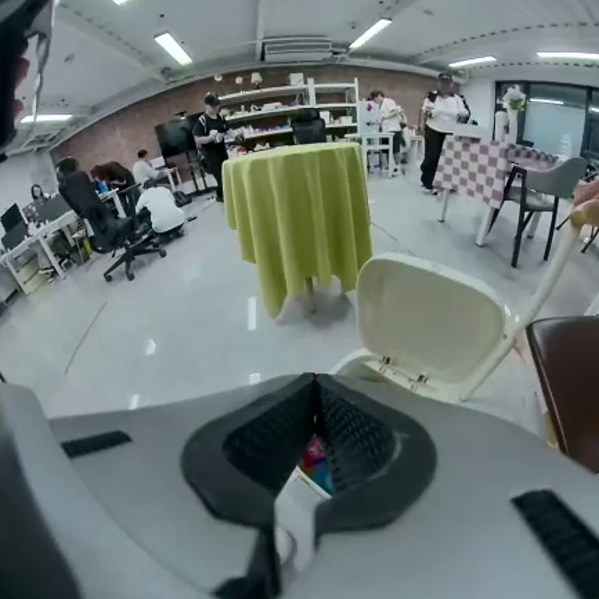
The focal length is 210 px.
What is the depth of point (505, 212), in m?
1.934
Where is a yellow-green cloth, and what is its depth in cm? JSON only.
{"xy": [296, 206], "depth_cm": 71.3}
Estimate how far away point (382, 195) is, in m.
2.586
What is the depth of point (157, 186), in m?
1.972
